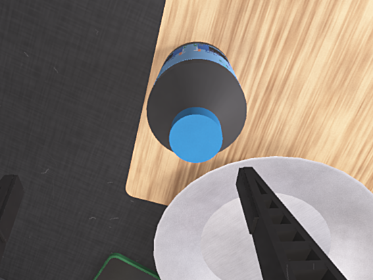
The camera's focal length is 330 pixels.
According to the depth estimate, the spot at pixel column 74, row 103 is 0.339 m from the camera.
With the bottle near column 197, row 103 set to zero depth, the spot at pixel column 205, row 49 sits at 0.073 m.
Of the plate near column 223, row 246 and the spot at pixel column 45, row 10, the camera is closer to the spot at pixel column 45, row 10.
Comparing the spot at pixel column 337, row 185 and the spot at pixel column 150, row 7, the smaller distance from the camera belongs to the spot at pixel column 150, row 7.
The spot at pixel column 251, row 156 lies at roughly 0.358 m from the camera.
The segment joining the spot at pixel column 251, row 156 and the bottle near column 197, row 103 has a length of 0.174 m.
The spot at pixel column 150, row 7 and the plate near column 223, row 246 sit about 0.279 m from each other.
